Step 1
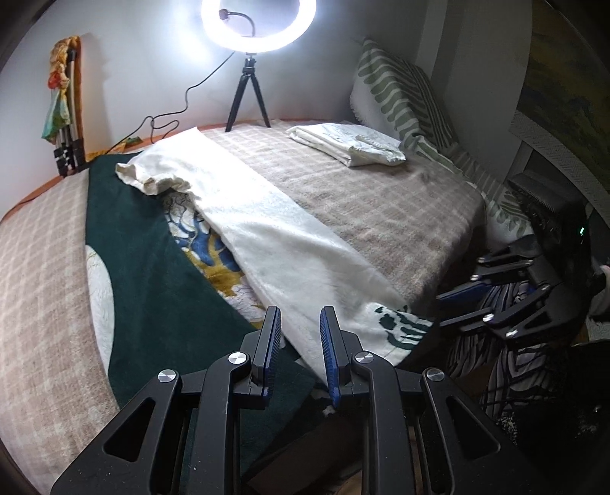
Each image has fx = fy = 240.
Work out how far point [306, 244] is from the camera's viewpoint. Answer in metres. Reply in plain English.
Looks like 0.22 m.
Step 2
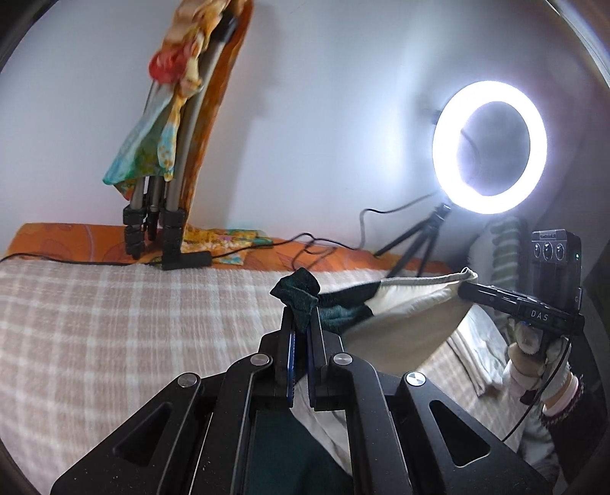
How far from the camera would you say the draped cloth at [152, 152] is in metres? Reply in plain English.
Looks like 0.17 m.
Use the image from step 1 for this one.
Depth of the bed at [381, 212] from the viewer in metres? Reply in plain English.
About 0.30 m from the camera.
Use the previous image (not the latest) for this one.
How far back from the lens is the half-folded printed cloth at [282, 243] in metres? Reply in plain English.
That's 0.21 m.
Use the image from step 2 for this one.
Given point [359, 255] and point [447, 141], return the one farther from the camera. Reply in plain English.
Point [359, 255] sits farther back.
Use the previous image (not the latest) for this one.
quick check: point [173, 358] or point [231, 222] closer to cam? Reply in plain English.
It's point [173, 358].
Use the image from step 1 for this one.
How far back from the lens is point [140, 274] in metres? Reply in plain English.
The depth is 0.17 m.
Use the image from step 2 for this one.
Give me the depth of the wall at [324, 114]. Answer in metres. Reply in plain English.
Estimated at 0.26 m.
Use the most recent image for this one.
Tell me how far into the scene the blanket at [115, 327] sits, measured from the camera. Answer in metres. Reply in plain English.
About 0.17 m.
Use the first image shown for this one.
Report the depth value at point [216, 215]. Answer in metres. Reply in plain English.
I'd say 0.23 m.
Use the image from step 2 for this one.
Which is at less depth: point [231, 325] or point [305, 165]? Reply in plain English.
Point [231, 325] is closer to the camera.
